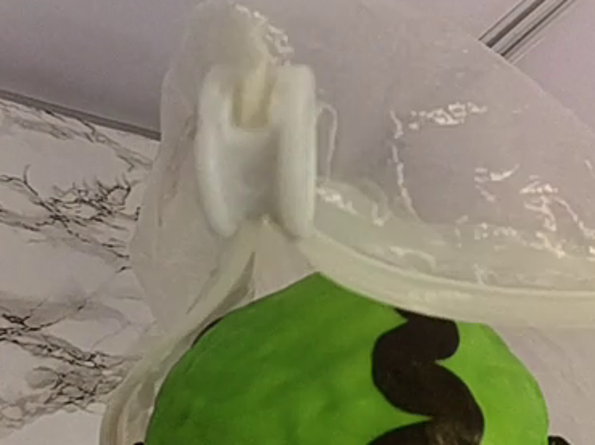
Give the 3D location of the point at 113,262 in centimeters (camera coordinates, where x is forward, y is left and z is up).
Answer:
(37.8, 13.3, -3.0)

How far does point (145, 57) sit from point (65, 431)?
1.035ft

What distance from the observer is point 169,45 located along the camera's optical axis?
45.1 centimetres

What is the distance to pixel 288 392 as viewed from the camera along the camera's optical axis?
7.8cm

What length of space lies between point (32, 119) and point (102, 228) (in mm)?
111

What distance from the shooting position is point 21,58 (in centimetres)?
39.6

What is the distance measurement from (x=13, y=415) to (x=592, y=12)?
2.197ft

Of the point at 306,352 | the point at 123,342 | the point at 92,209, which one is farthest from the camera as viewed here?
the point at 92,209

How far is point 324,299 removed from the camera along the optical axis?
93 millimetres

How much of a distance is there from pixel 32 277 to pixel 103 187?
114mm

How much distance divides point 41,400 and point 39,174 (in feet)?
0.569

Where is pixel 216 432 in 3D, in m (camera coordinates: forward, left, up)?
(0.077, 0.012, -0.031)

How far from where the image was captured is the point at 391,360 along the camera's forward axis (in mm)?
81

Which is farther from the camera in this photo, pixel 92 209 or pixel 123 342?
pixel 92 209

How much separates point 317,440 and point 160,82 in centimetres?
45.8

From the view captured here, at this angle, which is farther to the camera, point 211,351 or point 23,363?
point 23,363

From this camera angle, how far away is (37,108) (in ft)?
1.340

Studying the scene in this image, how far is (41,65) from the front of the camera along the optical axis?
16.14 inches

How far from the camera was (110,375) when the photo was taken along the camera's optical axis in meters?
0.321

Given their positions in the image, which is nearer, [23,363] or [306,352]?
[306,352]

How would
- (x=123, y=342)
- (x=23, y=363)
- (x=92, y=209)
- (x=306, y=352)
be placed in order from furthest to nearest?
1. (x=92, y=209)
2. (x=123, y=342)
3. (x=23, y=363)
4. (x=306, y=352)

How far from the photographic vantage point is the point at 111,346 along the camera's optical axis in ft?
1.099

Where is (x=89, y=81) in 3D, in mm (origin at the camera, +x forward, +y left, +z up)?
(446, 186, 122)
